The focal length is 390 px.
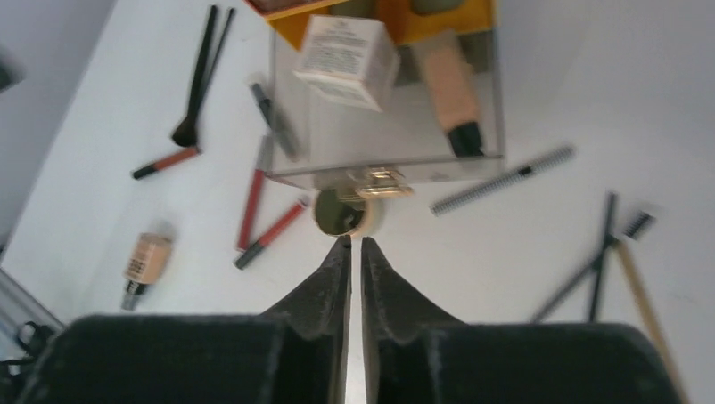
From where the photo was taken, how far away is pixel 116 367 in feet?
0.102

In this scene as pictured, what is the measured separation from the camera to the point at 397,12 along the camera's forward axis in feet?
1.045

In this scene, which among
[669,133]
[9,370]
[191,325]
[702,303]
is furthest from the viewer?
[9,370]

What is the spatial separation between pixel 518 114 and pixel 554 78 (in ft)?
0.145

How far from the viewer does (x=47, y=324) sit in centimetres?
52.1

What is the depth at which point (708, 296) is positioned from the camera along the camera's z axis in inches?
11.20

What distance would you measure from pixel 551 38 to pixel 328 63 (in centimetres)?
22.2

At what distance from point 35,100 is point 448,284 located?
668 millimetres

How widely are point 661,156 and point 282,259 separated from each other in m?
0.360

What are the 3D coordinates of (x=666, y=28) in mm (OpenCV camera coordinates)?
(261, -147, 319)

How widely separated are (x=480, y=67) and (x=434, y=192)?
0.122 meters

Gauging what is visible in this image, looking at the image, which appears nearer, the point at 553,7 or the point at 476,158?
the point at 476,158

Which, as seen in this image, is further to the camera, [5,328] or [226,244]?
[5,328]

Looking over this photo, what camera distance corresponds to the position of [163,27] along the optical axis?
21.03 inches

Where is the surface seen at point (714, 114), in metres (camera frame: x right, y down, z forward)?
(0.283, -0.070, 0.299)

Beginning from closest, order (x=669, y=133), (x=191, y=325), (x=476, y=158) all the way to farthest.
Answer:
(x=191, y=325)
(x=476, y=158)
(x=669, y=133)

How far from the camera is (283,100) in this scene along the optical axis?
0.314 metres

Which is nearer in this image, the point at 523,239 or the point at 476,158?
the point at 476,158

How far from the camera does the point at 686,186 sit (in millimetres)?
299

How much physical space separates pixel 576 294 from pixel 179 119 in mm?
487

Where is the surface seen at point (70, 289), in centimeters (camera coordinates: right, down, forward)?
(-39.3, 12.0, 52.4)

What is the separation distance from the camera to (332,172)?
0.842 feet

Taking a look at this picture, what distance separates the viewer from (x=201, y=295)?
44.7 centimetres
